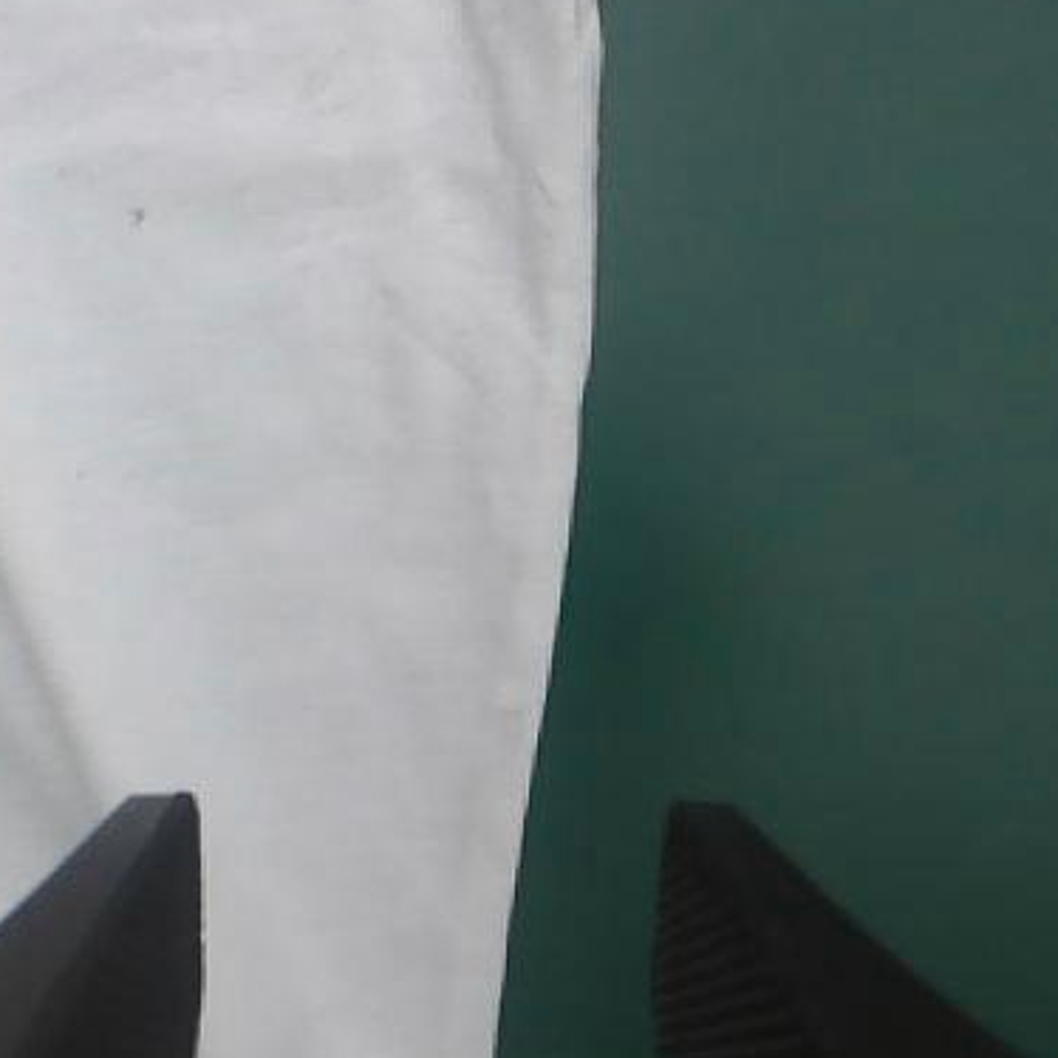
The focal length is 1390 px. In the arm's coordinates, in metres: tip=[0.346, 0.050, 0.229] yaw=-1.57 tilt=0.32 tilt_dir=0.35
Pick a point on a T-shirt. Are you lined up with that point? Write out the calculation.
T-shirt: pixel (24, 343)
Spot straight below the gripper: (501, 661)
Error right in the picture ≈ -0.092 m
Error up in the picture ≈ 0.058 m
Picture right, in the arm's axes = (cos(yaw), sin(yaw)) = (cos(-1.57), sin(-1.57)) = (0.001, -1.000)
Picture up, in the arm's axes = (-sin(yaw), cos(yaw)) = (1.000, 0.001)
Move = error right × picture right + error up × picture up = -0.092 × (0.001, -1.000) + 0.058 × (1.000, 0.001) = (0.058, 0.092) m
Target = tip + move = (0.346, 0.050) + (0.058, 0.092) = (0.404, 0.142) m
Distance to move = √(0.058² + 0.092²) = 0.109 m
Lined up (within 0.02 m)? 0.109 ≥ 0.02, so no
